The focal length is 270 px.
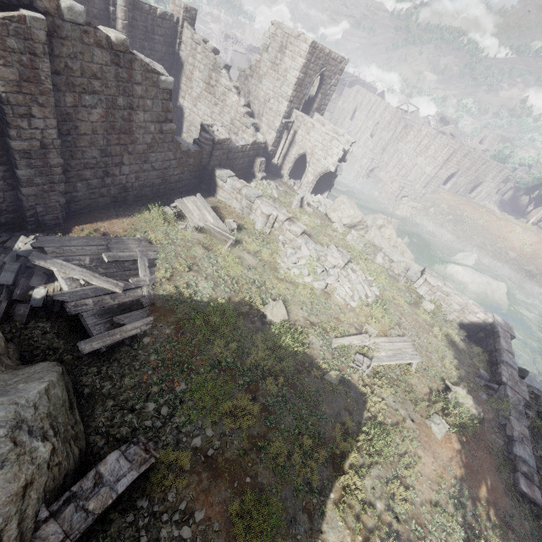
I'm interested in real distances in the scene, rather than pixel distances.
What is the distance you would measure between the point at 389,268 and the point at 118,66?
1726cm

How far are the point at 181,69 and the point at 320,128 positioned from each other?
1162 cm

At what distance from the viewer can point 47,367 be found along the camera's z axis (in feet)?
21.4

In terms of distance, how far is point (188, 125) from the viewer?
22531 mm

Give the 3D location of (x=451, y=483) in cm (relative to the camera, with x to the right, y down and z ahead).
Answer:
(559, 656, 838)

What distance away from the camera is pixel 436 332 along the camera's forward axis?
1379 cm

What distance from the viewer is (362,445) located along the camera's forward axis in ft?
27.5

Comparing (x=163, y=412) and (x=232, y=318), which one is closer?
(x=163, y=412)

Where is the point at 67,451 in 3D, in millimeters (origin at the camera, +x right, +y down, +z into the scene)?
(-4175, 3706, 5555)

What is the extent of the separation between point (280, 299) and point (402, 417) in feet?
20.6

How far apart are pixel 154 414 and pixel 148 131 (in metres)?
11.5

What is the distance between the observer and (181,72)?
20.9m

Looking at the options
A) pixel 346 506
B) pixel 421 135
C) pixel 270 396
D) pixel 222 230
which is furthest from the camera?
pixel 421 135

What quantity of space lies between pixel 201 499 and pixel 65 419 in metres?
3.53

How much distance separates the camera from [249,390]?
8508mm

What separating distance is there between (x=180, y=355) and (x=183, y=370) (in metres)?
0.53

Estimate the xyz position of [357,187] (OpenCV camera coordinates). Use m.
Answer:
(13.80, -13.26, 43.09)

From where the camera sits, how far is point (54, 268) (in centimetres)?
789

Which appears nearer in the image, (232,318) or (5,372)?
(5,372)

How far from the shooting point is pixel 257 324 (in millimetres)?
10609

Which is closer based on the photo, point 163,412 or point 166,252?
point 163,412

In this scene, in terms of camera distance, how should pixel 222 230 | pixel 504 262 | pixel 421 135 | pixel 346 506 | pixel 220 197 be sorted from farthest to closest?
pixel 421 135 > pixel 504 262 > pixel 220 197 > pixel 222 230 > pixel 346 506

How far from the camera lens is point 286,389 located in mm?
8898
